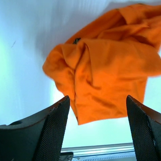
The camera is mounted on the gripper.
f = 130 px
Operator: hmm, the orange shirt at x=108, y=67... left of my hand or right?
Robot: right
Operator: How far forward along the approach axis does the orange shirt at x=108, y=67 sit relative to the gripper's fingertips? Use m. No need to be exact.
Robot: 0.03 metres
